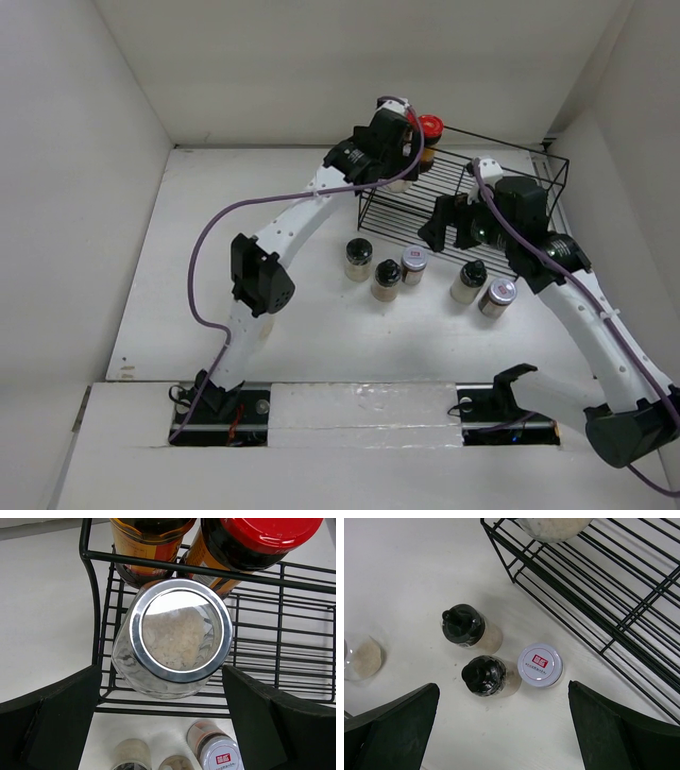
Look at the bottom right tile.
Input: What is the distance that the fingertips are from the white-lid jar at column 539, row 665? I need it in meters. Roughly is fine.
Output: 0.17 meters.
